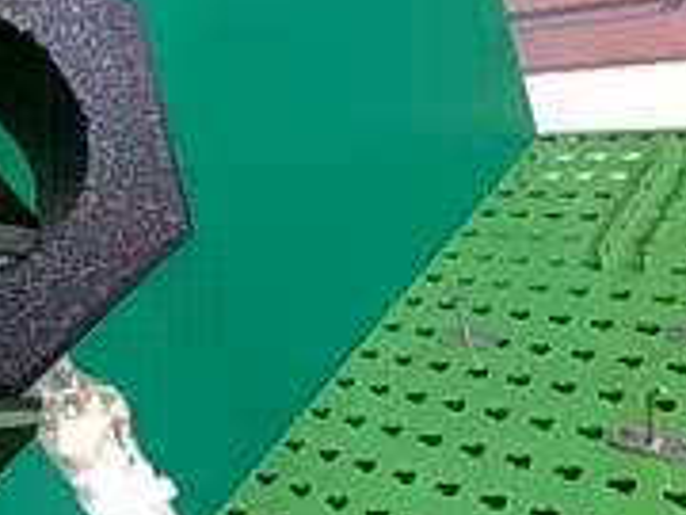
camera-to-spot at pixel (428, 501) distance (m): 0.74
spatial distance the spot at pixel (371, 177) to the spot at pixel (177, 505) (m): 0.44
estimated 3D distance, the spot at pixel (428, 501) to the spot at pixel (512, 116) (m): 0.67
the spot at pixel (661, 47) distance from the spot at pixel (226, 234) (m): 1.26
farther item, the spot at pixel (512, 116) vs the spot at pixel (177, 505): spot at pixel (512, 116)
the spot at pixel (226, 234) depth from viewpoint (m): 0.84
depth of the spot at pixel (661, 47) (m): 1.73
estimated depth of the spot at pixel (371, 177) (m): 1.00
